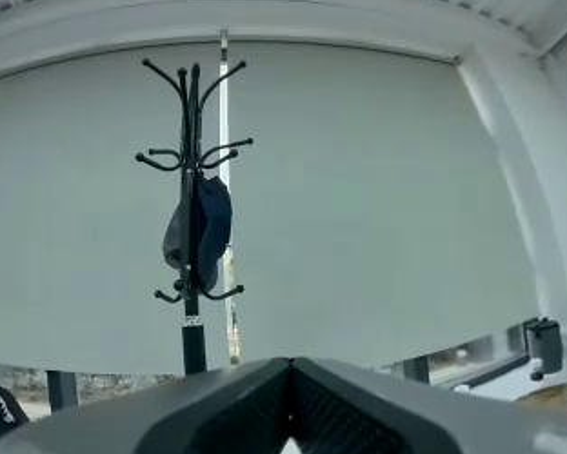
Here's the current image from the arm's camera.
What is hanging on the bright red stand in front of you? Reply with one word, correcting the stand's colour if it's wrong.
Black

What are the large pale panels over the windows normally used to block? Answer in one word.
Sunlight

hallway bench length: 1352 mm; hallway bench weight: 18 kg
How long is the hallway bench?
The hallway bench is 1352 mm long.

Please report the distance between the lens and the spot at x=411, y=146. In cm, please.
140

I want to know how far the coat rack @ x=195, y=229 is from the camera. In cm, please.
61

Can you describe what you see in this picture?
A black coat stand with dark blue and grey hats hanging on it stands in front of large pale window blinds, with my dark gripper at the bottom of the view.

